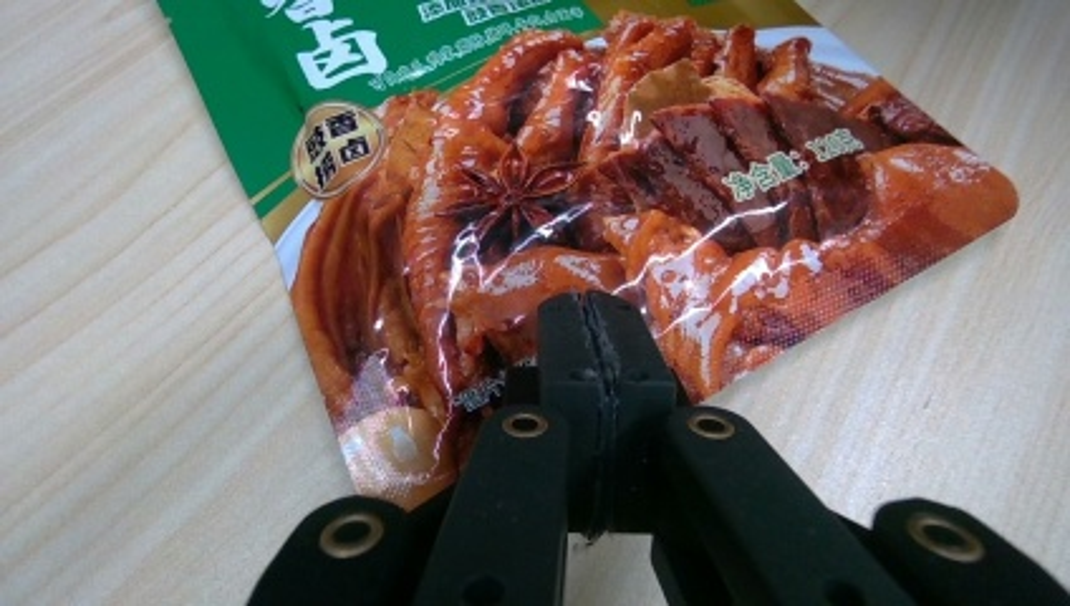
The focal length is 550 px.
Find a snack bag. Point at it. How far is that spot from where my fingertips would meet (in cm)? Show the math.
Where the fingertips would meet: at (582, 339), depth: about 11.4 cm
Snack bag: at (503, 152), depth: about 12.8 cm
Forward = object depth - fingertip depth = 12.8 - 11.4 = 1.4 cm
Right of the fingertips: about -1.7 cm
Down from the fingertips: about -4.3 cm
Total distance = sqrt(forward^2 + right^2 + down^2) = sqrt(1.4^2 + (-1.7)^2 + (-4.3)^2) = 4.8 cm
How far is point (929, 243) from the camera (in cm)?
12.4
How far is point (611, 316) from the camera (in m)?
0.088
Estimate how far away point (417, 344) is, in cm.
11.1
